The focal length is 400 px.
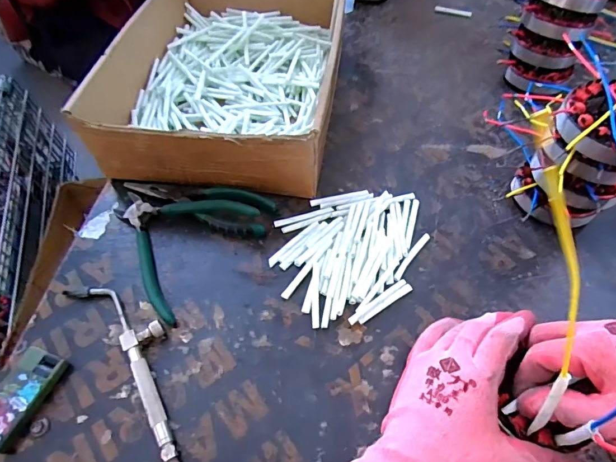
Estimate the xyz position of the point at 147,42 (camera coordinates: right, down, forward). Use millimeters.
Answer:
(-195, -230, 488)

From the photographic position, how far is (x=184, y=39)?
1.788ft

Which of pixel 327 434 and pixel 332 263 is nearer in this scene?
pixel 327 434

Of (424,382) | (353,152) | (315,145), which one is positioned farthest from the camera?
(353,152)

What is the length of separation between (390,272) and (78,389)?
0.27 metres

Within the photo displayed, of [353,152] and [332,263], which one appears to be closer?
[332,263]

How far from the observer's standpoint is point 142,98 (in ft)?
1.55

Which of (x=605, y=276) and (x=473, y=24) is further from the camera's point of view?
(x=473, y=24)

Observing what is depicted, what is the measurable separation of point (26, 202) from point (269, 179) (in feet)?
2.20

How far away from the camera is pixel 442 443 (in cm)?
24.3

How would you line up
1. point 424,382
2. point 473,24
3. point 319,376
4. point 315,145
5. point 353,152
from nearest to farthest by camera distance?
point 424,382, point 319,376, point 315,145, point 353,152, point 473,24

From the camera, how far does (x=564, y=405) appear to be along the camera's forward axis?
248 mm

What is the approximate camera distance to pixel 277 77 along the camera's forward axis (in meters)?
0.52

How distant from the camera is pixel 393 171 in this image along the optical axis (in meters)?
0.45

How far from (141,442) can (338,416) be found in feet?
0.47

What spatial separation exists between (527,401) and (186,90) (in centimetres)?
48.0

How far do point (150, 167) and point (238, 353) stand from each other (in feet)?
0.70

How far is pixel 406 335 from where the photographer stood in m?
0.34

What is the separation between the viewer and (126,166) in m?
0.42

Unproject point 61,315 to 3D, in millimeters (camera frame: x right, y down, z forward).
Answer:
(-211, 72, 356)

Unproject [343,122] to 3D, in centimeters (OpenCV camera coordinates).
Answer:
(4.7, -14.0, 50.2)

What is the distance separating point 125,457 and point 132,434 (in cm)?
1.5

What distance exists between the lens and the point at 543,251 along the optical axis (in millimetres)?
386
